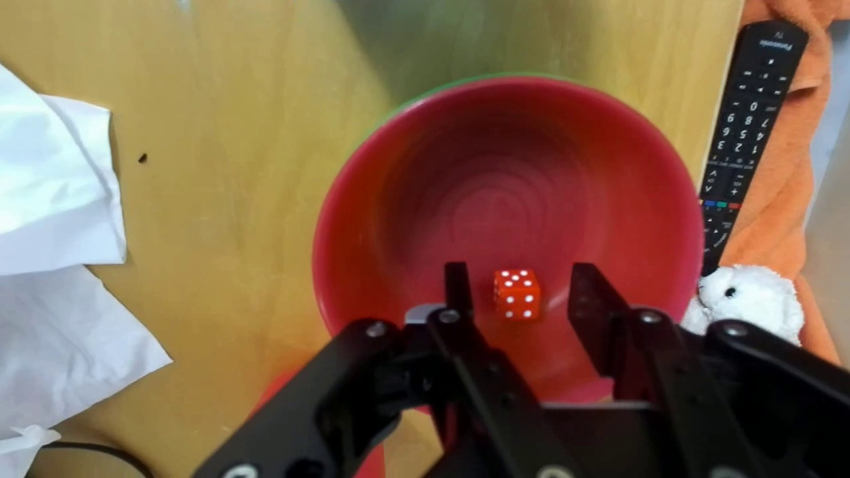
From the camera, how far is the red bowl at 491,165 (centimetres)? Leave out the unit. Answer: 18.2
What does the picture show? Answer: A black gripper reaches over a red bowl holding a red die on a wooden surface, with a remote control, a white plush toy and orange cloth to the right and white paper or cloth to the left.
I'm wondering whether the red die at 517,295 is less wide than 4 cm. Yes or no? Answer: yes
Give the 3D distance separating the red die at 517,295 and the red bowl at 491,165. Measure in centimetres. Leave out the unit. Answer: 5.0
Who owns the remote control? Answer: I can't tell from the photo who owns it.
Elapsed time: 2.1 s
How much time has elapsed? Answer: 2.1 seconds have elapsed.
